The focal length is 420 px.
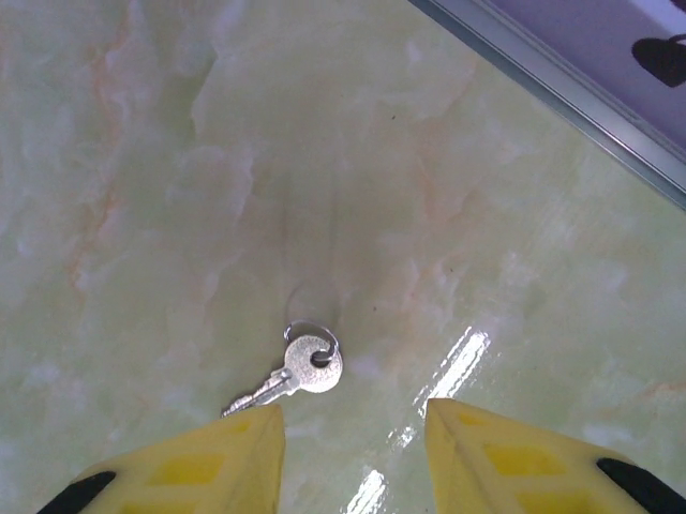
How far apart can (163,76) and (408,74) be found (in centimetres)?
7.4

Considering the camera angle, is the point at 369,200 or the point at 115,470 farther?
the point at 369,200

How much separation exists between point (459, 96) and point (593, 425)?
119 millimetres

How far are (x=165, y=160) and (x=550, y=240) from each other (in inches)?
4.87

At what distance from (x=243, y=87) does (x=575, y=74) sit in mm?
108

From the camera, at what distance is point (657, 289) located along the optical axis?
138mm

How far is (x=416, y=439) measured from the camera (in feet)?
0.452

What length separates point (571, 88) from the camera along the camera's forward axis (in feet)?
0.449

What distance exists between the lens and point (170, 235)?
0.128 m

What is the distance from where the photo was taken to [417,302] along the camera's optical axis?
0.134 m

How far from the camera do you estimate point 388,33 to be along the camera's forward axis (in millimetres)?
126

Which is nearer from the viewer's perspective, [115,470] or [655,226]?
[115,470]

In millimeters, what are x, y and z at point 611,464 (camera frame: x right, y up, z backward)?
(40, -31, -63)

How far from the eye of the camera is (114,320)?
12.9 cm

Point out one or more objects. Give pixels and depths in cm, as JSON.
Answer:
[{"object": "green marbled counter", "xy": [161, 129], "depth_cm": 12.5}, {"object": "small silver key", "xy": [287, 380], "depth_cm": 13.3}]

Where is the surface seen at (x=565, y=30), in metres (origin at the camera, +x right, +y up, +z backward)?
(0.072, 0.075, -0.136)

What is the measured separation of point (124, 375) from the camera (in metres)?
0.131
